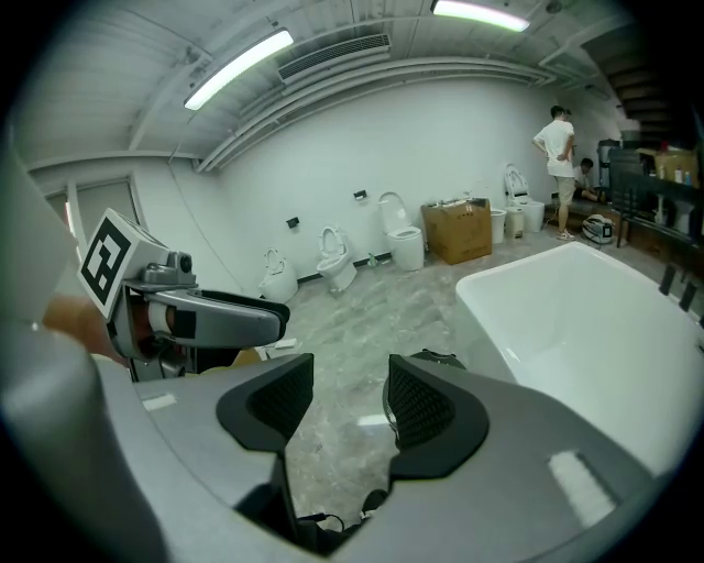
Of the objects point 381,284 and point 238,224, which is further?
point 238,224

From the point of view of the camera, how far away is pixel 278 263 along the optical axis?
2336mm

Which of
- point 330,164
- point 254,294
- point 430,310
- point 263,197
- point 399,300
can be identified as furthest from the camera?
point 254,294

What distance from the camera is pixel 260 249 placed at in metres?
2.628

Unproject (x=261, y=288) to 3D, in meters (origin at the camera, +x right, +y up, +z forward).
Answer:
(-1.288, -0.179, 2.172)

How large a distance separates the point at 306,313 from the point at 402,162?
227.0 centimetres

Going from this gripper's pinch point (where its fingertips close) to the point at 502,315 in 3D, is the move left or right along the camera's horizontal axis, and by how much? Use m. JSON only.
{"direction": "right", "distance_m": 0.573}

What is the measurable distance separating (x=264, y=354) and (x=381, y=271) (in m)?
1.671

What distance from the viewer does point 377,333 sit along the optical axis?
47.21 inches

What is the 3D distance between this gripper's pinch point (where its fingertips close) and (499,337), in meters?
0.397

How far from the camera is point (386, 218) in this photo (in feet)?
6.834

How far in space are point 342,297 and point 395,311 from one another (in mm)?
717

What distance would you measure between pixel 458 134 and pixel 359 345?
2842 millimetres

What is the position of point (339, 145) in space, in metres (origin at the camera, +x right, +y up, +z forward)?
(-0.178, 1.751, 1.897)

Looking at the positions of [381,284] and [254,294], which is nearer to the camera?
[381,284]

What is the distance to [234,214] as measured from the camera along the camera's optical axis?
2.418m

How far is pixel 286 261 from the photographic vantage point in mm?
2388

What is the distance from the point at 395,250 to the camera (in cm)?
196.4

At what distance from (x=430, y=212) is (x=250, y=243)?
2.836m

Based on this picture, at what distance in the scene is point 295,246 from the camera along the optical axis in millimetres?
2563

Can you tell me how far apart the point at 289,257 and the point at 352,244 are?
3.502 feet

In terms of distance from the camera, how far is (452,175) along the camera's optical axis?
1882 millimetres

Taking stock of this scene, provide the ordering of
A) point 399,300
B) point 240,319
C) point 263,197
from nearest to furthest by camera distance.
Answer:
point 240,319
point 399,300
point 263,197

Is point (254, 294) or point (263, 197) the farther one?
point (254, 294)

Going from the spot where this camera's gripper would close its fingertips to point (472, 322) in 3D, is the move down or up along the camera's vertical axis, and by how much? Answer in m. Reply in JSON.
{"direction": "down", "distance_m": 0.081}

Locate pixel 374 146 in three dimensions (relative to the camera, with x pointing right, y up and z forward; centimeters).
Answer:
(28.9, 170.4, 186.1)

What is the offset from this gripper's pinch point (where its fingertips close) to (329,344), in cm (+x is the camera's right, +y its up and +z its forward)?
(-17.6, -48.9, 114.1)
